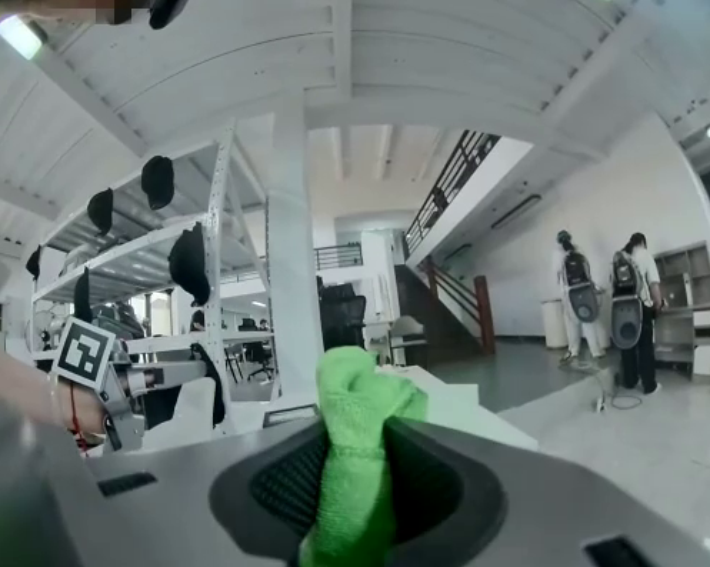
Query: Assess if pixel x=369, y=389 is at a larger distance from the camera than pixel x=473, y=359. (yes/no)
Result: no
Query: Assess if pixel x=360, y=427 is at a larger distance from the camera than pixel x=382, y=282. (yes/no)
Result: no
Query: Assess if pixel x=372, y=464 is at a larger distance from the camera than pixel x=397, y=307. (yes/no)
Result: no
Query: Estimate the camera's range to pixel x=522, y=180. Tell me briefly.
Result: Close to 8.8 feet.
